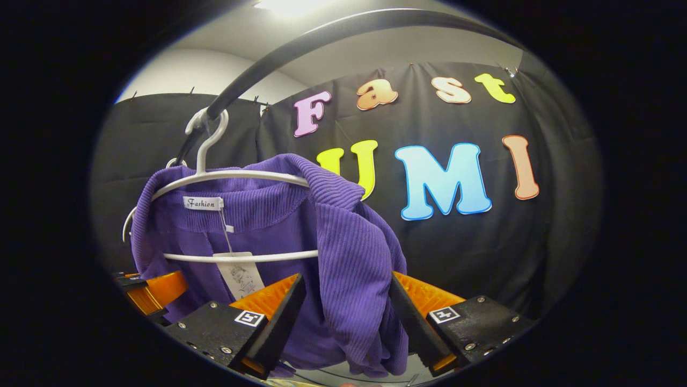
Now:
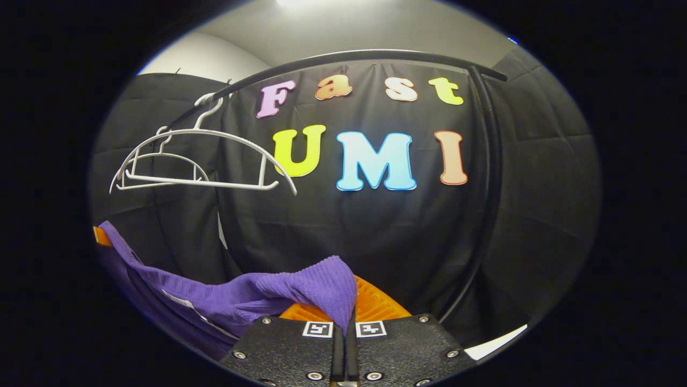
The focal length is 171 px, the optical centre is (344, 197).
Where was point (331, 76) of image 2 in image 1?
[369, 81]
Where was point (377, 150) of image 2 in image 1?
[444, 167]
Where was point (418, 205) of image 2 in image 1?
[493, 228]
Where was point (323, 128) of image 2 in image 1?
[374, 143]
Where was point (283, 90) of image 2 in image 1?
[319, 103]
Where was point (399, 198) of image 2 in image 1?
[474, 222]
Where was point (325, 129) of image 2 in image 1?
[377, 145]
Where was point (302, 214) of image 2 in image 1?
hidden
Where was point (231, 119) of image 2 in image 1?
[266, 141]
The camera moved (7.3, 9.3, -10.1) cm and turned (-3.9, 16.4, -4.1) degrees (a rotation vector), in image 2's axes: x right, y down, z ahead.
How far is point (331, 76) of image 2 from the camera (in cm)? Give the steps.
Match in image 1: (369, 81)
Lens distortion: too large to triangulate
Estimated depth ≈ 86.1 cm
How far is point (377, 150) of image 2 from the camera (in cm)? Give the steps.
Match in image 1: (444, 167)
Lens distortion: too large to triangulate
Estimated depth ≈ 79.2 cm
